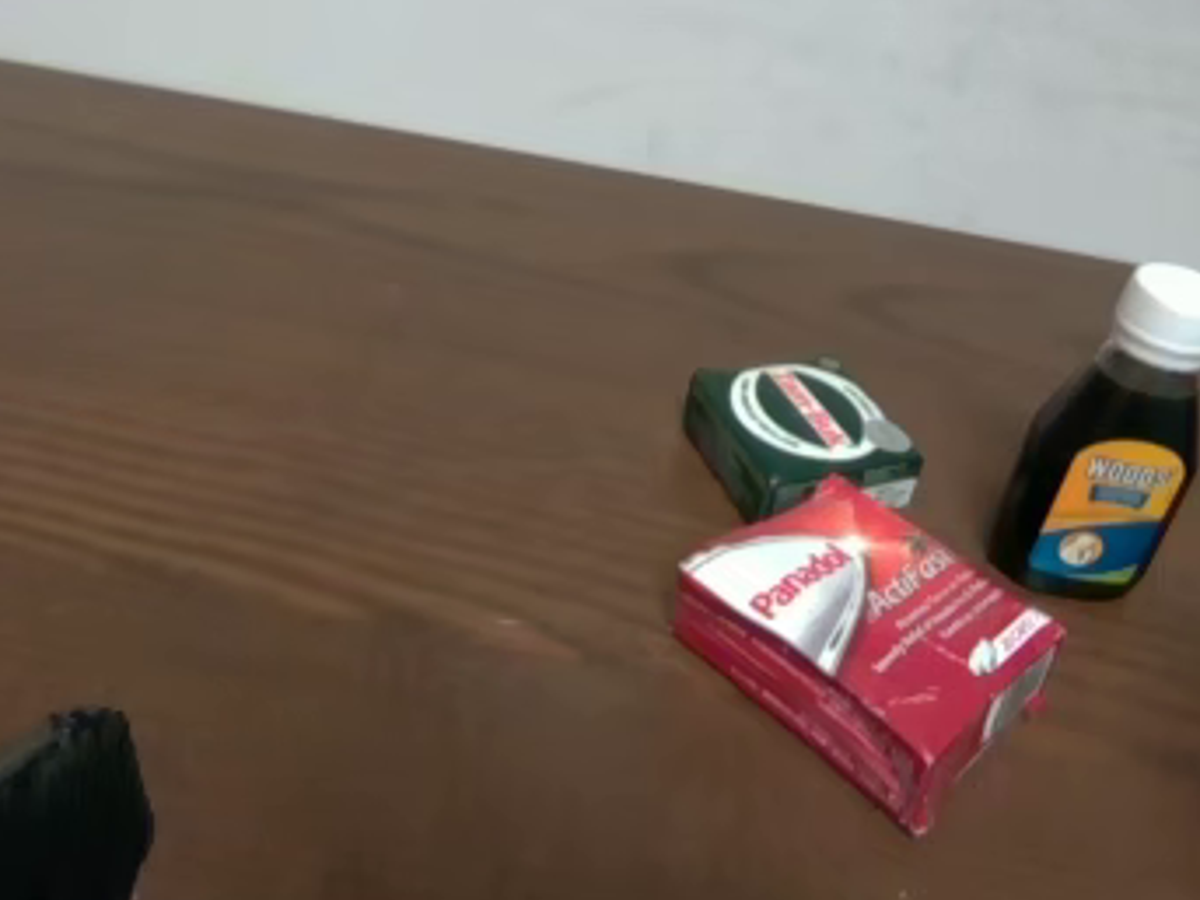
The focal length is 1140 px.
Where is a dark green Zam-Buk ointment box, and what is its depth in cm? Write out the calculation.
Position in the image: (792, 428)
Edge pixels: (693, 448), (902, 428)
Span in pixels = sqrt((902 - 693)^2 + (448 - 428)^2) = 210 px
True span ≈ 7.3 cm
Distance from the camera = focal length * true span / span in pixels = 1140 * 7.3 / 210 = 39.6 cm
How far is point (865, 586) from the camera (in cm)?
31.4
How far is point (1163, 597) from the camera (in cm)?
38.2
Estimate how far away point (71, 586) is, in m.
0.318
